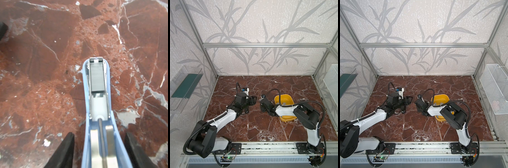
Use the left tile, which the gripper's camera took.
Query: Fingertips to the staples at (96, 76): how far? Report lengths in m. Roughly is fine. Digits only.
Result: 0.05
